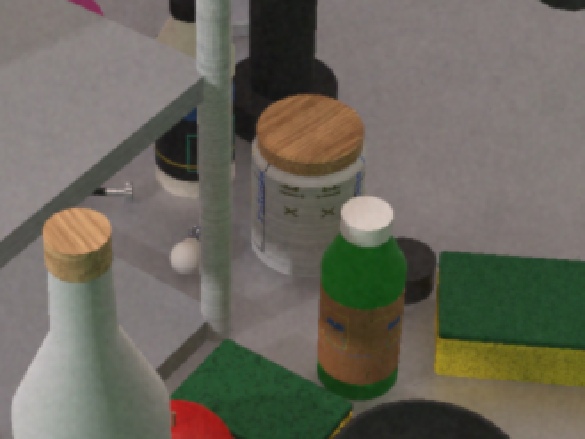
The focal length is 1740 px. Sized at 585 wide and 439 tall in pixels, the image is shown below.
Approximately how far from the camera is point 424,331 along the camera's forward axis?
113.2 centimetres

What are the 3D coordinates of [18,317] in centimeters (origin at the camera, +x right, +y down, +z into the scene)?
(-17.5, 6.3, 110.7)

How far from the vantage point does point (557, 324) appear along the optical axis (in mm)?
1086

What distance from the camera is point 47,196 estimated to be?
898 millimetres

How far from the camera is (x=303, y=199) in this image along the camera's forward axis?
1.11 meters

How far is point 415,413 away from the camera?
104.6 cm

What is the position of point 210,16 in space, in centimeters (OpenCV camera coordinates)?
(-4.5, -11.1, 94.6)

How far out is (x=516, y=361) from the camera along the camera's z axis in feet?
3.57

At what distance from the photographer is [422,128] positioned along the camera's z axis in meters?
1.28

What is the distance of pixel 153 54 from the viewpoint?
99.0 centimetres

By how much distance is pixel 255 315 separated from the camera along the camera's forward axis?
1.14 metres
